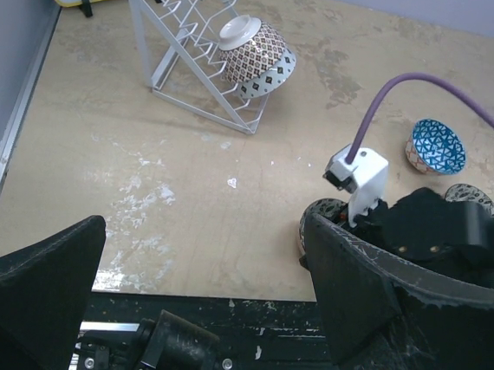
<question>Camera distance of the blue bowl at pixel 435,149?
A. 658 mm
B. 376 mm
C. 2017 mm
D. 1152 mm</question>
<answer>A.</answer>
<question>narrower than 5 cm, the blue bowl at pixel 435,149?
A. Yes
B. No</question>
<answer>B.</answer>
